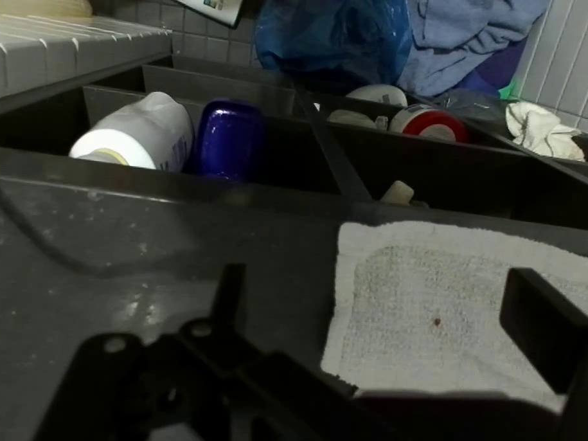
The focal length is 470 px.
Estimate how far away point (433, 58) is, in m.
1.024
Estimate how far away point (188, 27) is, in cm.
103.3
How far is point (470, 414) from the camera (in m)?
0.089
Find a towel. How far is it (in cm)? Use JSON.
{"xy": [538, 132], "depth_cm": 74.4}
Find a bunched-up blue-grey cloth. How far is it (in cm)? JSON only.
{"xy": [464, 29], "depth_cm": 98.0}
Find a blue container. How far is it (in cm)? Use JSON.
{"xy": [233, 126], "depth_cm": 49.7}
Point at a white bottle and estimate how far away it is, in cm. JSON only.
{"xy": [142, 137], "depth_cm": 34.9}
